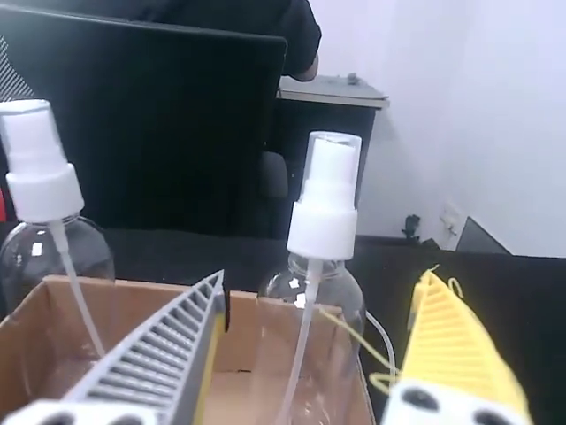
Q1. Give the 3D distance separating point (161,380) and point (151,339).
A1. 1.2 cm

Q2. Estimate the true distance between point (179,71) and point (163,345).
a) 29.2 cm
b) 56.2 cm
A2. b) 56.2 cm

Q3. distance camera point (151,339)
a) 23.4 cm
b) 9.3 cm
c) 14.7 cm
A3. b) 9.3 cm

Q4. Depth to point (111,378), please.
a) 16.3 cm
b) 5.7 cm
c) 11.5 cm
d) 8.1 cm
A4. d) 8.1 cm

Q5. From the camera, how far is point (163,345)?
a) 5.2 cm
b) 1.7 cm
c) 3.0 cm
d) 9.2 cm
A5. d) 9.2 cm

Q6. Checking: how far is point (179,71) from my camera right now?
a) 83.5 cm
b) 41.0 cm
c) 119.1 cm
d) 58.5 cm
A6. d) 58.5 cm

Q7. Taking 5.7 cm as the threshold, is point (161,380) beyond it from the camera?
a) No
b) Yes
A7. b) Yes

